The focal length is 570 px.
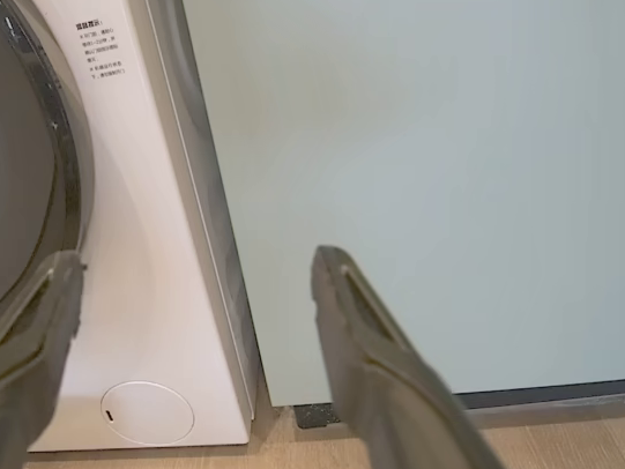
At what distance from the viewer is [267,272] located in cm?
56.6

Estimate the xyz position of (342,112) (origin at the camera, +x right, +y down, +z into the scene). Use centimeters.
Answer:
(2.5, -10.2, 48.3)

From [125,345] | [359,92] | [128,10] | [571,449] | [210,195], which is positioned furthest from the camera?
[571,449]

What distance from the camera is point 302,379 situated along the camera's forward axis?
0.648 m

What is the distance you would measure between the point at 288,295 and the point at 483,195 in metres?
0.204

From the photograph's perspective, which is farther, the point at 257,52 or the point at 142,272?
the point at 142,272

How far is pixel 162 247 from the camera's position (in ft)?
1.760

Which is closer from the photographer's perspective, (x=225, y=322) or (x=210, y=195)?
(x=210, y=195)

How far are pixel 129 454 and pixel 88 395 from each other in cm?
12.7

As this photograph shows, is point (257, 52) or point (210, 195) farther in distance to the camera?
point (210, 195)

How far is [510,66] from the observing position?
47.7 centimetres

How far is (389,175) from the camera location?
51.9 centimetres

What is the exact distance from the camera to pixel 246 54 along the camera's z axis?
0.448 m

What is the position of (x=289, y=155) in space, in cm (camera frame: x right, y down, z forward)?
(-2.0, -6.9, 50.0)

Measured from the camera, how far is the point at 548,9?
45.6 centimetres

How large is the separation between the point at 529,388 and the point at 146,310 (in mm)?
422

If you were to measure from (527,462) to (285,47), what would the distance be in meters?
0.533

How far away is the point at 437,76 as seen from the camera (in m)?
0.476

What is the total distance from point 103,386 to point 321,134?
393 millimetres

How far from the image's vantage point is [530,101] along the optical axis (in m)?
0.495

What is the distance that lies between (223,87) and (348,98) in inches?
4.13

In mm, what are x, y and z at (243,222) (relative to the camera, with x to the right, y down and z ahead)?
(-65, -10, 532)

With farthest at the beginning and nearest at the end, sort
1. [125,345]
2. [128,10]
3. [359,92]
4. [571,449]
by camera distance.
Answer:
[571,449] > [125,345] > [359,92] > [128,10]
